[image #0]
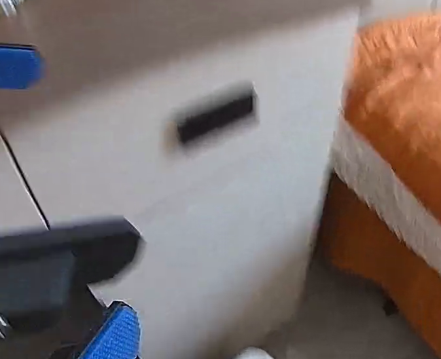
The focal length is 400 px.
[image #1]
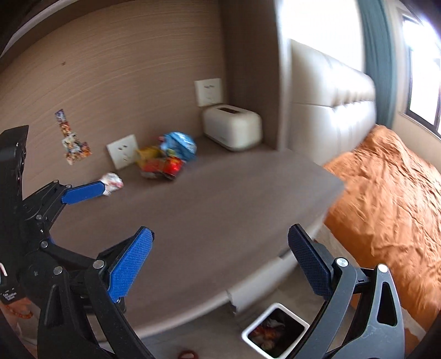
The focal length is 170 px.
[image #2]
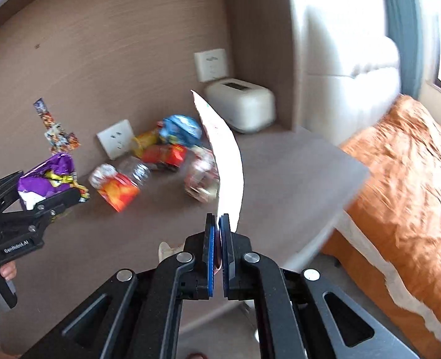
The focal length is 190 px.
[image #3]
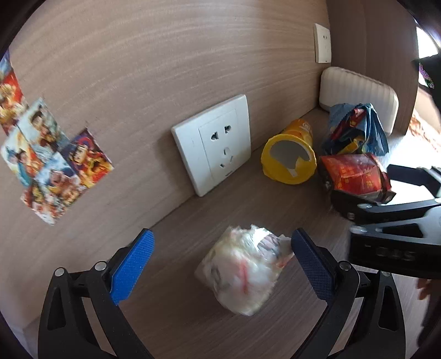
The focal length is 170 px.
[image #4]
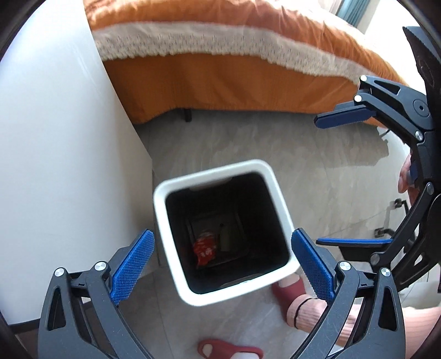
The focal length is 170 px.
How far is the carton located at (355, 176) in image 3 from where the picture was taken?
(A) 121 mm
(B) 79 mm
A

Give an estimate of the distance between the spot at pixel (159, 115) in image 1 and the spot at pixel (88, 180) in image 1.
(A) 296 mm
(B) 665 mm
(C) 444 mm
A

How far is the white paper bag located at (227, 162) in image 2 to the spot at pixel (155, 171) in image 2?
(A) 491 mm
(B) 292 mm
B

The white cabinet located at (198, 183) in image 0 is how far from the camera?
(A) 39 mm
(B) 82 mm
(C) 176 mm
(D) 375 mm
D

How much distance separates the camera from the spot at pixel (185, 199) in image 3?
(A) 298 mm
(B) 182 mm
B

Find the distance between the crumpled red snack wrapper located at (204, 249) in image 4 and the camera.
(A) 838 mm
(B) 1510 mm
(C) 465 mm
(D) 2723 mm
C

